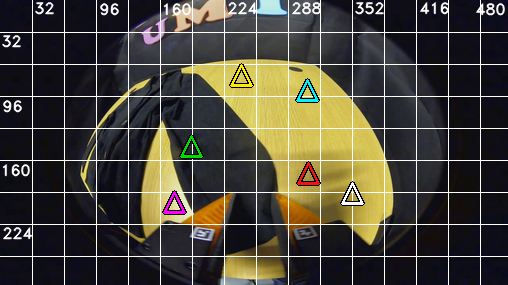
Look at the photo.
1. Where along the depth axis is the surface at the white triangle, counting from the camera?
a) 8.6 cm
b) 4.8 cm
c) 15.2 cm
c)
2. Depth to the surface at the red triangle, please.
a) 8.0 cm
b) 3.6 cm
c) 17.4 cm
c)
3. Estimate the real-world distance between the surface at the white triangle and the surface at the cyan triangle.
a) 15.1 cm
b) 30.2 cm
b)
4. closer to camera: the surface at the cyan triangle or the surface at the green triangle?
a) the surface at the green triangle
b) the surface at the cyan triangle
a)
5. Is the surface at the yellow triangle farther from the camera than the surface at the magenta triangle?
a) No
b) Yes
b)
